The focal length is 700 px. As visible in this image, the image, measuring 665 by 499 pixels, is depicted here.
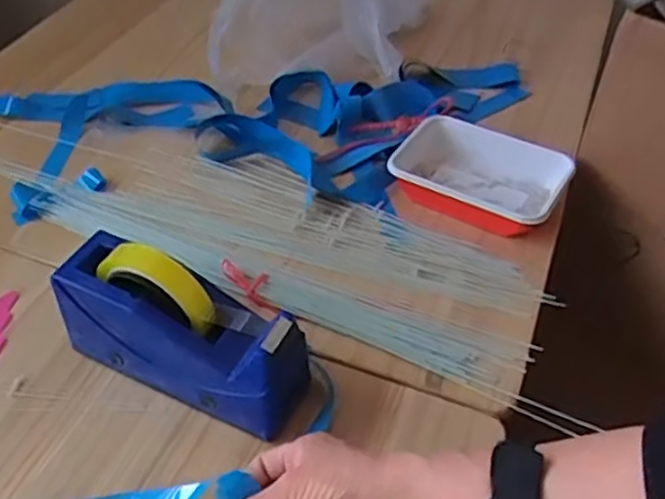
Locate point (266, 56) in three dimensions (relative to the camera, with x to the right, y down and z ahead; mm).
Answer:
(-86, -252, 917)

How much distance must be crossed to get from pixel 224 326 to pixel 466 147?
0.38 metres

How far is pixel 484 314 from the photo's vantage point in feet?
2.11

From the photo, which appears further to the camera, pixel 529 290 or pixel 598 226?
pixel 598 226

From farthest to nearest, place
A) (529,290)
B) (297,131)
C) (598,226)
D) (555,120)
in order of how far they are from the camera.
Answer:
(555,120) > (297,131) > (598,226) > (529,290)

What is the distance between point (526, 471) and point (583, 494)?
0.03m

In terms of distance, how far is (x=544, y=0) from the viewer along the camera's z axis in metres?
1.18

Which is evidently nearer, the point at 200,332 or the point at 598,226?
the point at 200,332

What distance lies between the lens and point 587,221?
0.77 m

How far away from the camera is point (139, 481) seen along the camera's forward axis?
551 millimetres

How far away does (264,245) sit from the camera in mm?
707

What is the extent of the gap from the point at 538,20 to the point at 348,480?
102.4cm

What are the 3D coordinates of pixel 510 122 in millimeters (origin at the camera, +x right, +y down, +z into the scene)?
(378, -271, 1516)

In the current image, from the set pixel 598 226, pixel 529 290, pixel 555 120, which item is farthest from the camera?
pixel 555 120

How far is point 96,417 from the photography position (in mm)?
571

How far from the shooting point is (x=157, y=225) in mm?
722

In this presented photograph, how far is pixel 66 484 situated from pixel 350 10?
1.990ft

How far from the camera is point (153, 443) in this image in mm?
563

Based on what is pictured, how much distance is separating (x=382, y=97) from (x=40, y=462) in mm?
551

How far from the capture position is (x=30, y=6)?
1566 millimetres

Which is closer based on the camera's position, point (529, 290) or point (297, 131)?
point (529, 290)

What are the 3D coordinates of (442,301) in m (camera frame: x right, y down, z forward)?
(0.101, 0.048, 0.657)

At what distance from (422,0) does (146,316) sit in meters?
0.72
